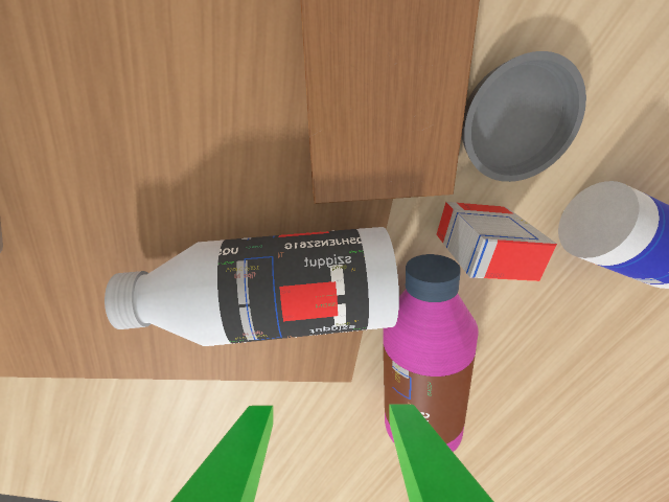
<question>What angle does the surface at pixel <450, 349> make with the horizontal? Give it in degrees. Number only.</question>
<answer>30</answer>
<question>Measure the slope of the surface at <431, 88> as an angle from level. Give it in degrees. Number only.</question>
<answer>0</answer>
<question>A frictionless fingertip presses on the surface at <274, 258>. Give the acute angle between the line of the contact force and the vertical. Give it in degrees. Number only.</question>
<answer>63</answer>
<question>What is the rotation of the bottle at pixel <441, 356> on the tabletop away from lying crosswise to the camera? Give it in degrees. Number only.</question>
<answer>85</answer>
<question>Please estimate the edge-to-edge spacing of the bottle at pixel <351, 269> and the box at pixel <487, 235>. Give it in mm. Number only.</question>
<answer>38</answer>
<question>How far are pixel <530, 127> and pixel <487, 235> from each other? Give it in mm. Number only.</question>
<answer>71</answer>
